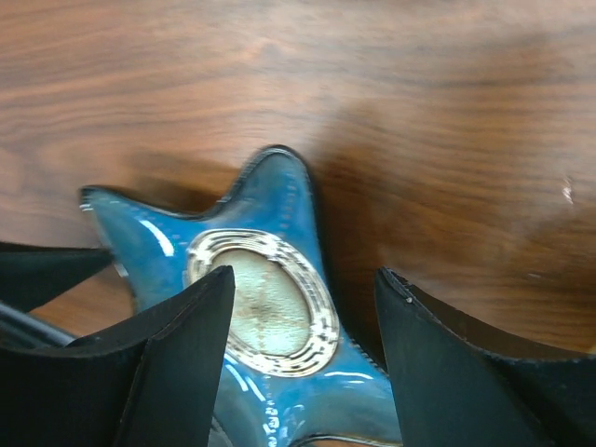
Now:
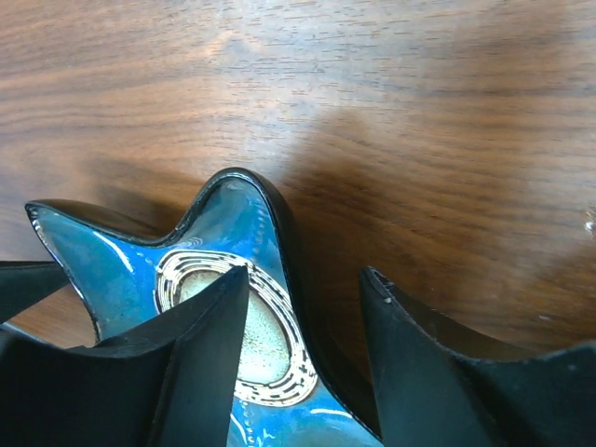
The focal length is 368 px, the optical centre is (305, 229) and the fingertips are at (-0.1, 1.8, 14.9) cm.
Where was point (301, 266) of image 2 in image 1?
[327, 239]
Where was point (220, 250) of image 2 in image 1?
[252, 227]
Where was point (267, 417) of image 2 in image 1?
[287, 388]
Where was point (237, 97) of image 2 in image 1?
[269, 93]
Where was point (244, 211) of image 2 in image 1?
[278, 189]
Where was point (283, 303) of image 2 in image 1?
[307, 274]
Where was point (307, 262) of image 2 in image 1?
[328, 237]
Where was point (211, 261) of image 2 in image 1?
[242, 239]
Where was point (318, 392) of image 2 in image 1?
[336, 359]
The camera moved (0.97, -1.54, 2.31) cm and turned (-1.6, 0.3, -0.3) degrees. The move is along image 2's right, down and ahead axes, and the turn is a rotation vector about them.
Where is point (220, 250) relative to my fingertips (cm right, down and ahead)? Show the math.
Match in image 1: (252, 227)
Lens distortion: small
Without the rotation = (252, 227) rotated by (1.6, -0.3, 0.3) degrees = (250, 216)
Parallax in y = 216 - 250 = -34 px
Pixels from centre = 216 - 229 = -13 px
Depth = (focal length × move down - pixels from centre × move ahead) / parallax = (368 × (-1.54) - (-13) × 2.31) / (-34) = (-566.72 - (-30.03)) / (-34) = -536.69 / (-34) = 15.8 cm
Right of the camera = (x - centre x) × depth / focal length = (220 - 305) × 15.8 / 368 = -3.6 cm
Down from the camera = (y - centre y) × depth / focal length = (250 - 229) × 15.8 / 368 = 0.9 cm
Offset = (right, down, depth) - fingertips = (-3.6, 0.9, 15.8) - (-0.1, 1.8, 14.9) = (-3.5, -0.9, 0.9) cm
Between the fingers? maybe
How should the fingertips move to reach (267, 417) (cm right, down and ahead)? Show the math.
Match in image 1: (287, 388)
Lens distortion: small
Without the rotation = (287, 388) rotated by (1.6, -0.3, 0.3) degrees = (284, 376)
Parallax in y = 376 - 417 = -41 px
Pixels from centre = 376 - 229 = 147 px
Depth = (focal length × move down - pixels from centre × move ahead) / parallax = (368 × (-1.54) - 147 × 2.31) / (-41) = (-566.72 - 339.57) / (-41) = -906.29 / (-41) = 22.1 cm
Right of the camera = (x - centre x) × depth / focal length = (267 - 305) × 22.1 / 368 = -2.3 cm
Down from the camera = (y - centre y) × depth / focal length = (417 - 229) × 22.1 / 368 = 11.3 cm
Offset = (right, down, depth) - fingertips = (-2.3, 11.3, 22.1) - (-0.1, 1.8, 14.9) = (-2.2, 9.5, 7.2) cm
Between the fingers? no
